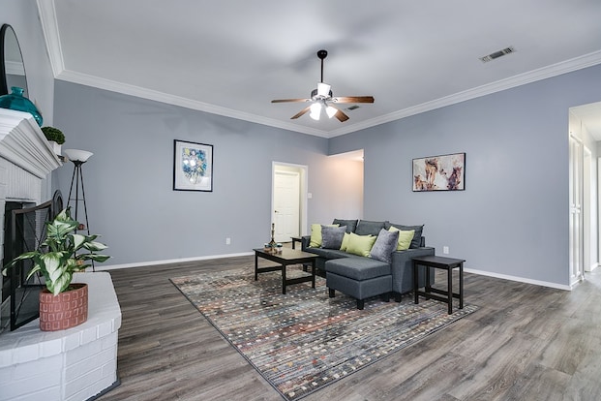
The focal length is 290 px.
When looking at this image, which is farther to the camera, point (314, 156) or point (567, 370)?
point (314, 156)

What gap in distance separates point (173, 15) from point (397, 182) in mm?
4755

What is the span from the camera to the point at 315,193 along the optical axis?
742cm

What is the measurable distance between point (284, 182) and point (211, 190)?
9.54ft

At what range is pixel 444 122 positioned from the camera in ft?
17.1

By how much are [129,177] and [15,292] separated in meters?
3.38

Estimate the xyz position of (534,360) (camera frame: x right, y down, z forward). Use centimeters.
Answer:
(169, 116, 211)

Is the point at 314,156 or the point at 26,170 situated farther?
the point at 314,156

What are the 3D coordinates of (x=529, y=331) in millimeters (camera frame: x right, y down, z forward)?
(2026, 1159, 2580)

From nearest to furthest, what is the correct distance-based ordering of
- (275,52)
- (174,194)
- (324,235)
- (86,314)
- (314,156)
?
1. (86,314)
2. (275,52)
3. (324,235)
4. (174,194)
5. (314,156)

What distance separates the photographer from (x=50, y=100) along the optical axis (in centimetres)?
404

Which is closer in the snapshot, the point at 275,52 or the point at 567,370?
the point at 567,370

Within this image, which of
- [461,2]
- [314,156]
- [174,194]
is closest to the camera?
[461,2]

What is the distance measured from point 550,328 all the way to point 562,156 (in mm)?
2527

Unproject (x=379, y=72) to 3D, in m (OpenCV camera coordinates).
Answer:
(1.14, -1.85, 4.17)

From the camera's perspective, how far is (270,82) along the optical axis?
458cm

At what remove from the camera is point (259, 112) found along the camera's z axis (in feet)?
19.8

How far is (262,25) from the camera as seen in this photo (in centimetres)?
311

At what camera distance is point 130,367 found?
6.36ft

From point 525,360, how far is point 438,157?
383 centimetres

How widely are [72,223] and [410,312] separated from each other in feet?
9.79

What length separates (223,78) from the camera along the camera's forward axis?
4469mm

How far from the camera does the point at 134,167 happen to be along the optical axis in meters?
4.90
